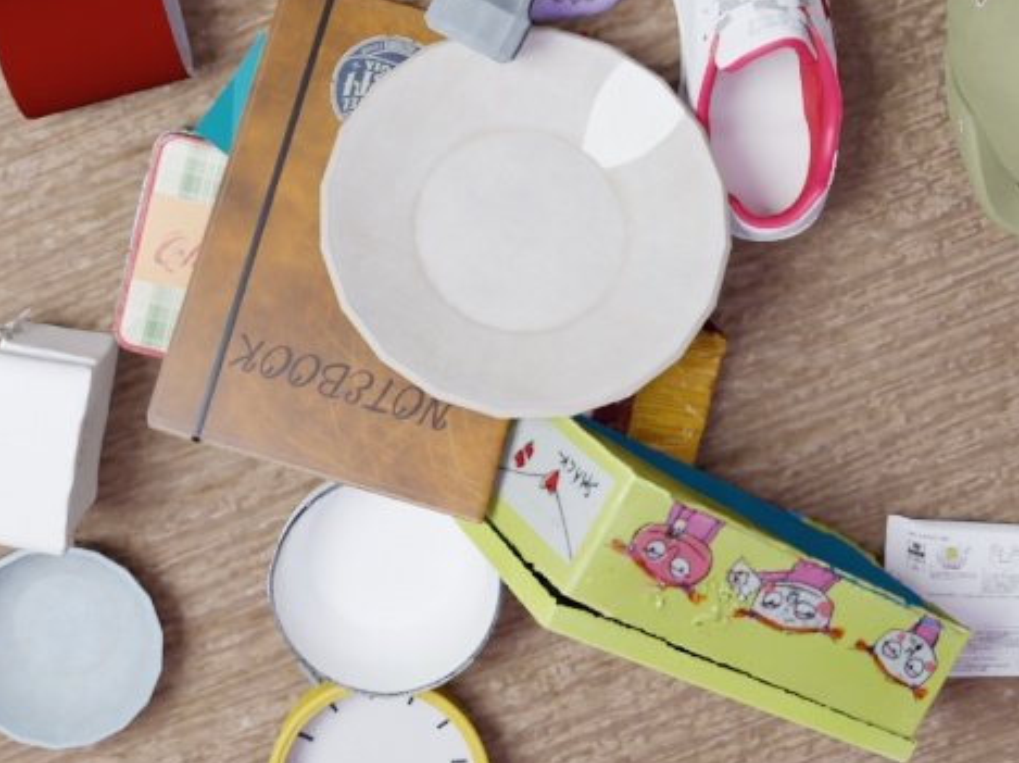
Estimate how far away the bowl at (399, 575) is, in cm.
100.2
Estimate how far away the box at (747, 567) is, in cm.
94.4
